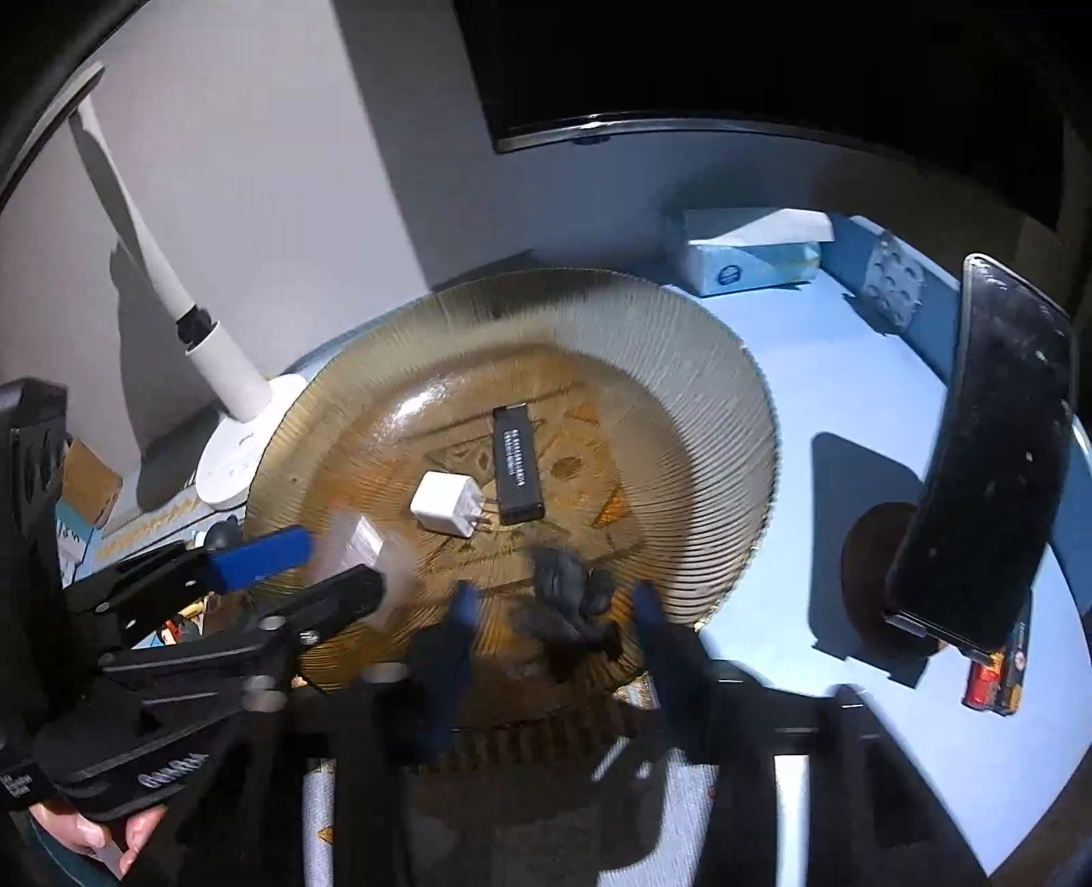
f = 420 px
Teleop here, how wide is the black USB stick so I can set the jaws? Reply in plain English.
Around 2.4 cm, I'd say.

